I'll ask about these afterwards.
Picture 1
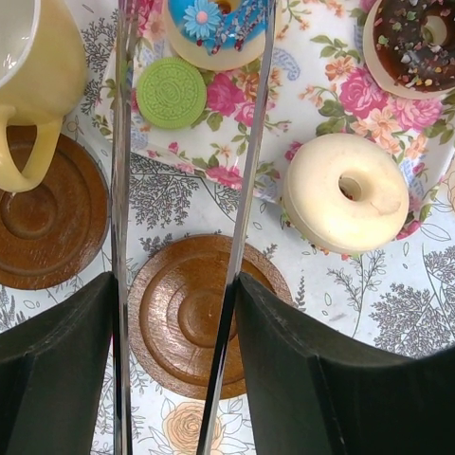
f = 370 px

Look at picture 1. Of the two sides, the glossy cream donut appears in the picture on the right.
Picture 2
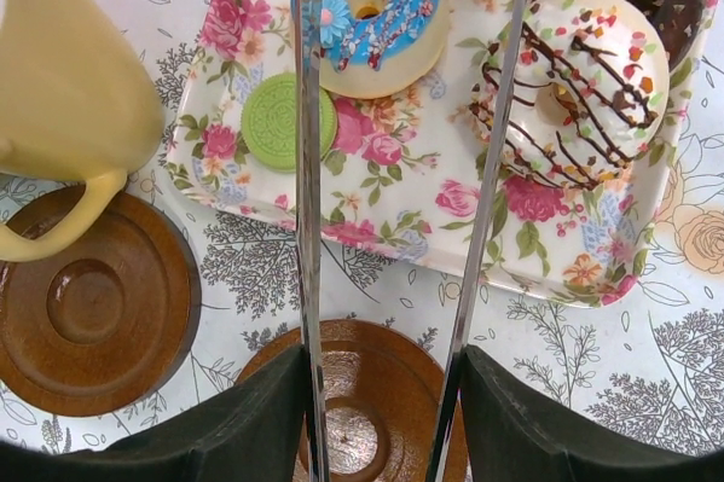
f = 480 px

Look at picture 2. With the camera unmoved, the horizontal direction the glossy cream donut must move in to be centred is left.
